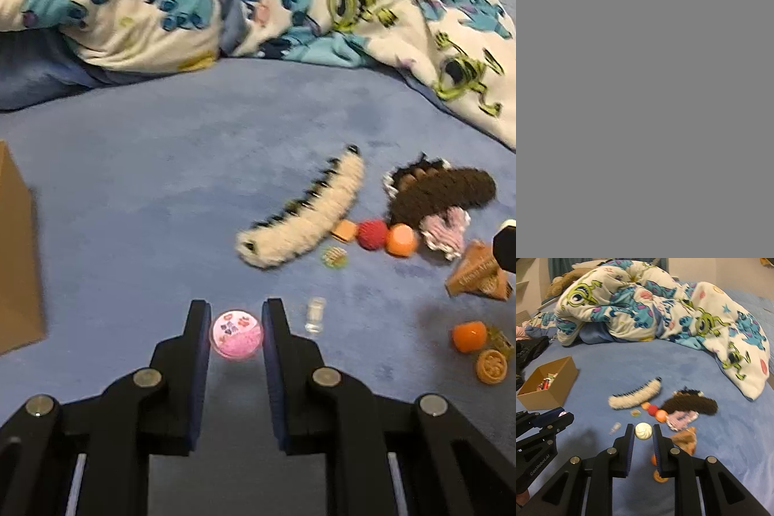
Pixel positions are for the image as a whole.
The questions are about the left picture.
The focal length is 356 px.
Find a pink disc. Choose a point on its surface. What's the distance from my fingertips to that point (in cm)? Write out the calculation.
Where the fingertips would meet: pixel (235, 310), depth ≈ 13.1 cm
Pink disc: pixel (236, 334), depth ≈ 11.4 cm
Forward = object depth - fingertip depth = 11.4 - 13.1 = -1.7 cm
Right of the fingertips ≈ 0.0 cm
Down from the fingertips ≈ 0.4 cm
Total distance = √(forward² + right² + down²) = √((-1.7)² + 0.0² + 0.4²) = 1.7 cm
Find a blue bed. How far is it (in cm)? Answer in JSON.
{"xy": [131, 190], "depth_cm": 33.4}
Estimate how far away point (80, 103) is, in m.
0.500
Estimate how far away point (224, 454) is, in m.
0.165
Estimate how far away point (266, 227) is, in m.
0.247
